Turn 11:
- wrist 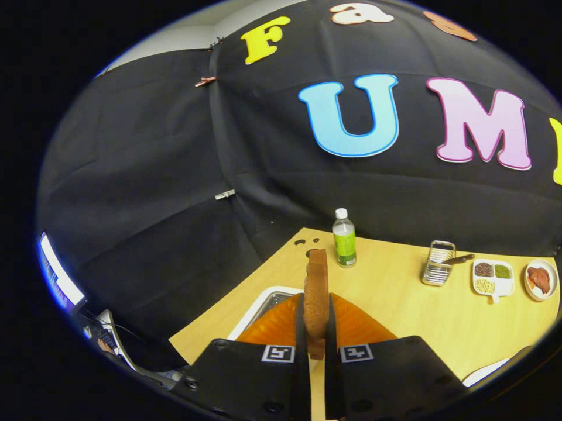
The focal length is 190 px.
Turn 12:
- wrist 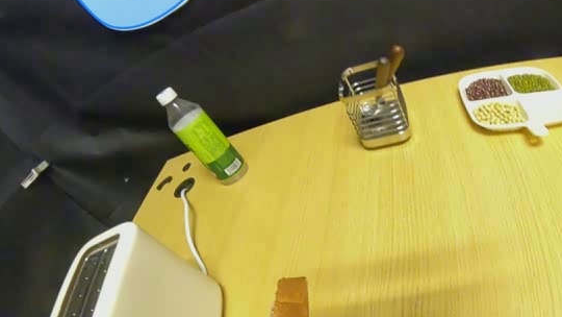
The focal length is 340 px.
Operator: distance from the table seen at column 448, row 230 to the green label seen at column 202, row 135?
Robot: The distance is about 42 cm.
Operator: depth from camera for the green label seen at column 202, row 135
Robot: 57 cm from the camera.
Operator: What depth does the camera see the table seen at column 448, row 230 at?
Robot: Somewhere near 32 cm.
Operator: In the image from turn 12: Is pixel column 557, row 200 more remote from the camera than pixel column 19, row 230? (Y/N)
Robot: N
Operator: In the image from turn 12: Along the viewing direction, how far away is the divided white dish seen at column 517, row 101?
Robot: Around 39 cm.
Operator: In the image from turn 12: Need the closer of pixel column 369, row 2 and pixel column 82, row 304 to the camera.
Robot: The nearer one is pixel column 82, row 304.
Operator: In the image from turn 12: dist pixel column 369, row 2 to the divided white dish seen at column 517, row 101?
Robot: Just about 32 cm.
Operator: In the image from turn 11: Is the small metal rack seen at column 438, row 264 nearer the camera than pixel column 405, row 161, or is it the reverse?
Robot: The small metal rack seen at column 438, row 264 sits closer.
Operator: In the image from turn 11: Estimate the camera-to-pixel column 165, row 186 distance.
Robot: Around 73 cm.
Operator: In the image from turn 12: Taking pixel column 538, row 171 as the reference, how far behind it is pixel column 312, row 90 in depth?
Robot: Pixel column 312, row 90 sits 39 cm further back.
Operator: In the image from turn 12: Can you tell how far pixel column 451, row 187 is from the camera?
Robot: 36 cm, roughly.
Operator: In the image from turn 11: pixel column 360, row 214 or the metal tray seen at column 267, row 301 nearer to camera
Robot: I'd say the metal tray seen at column 267, row 301.
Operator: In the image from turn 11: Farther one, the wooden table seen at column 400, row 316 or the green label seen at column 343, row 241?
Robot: It's the green label.
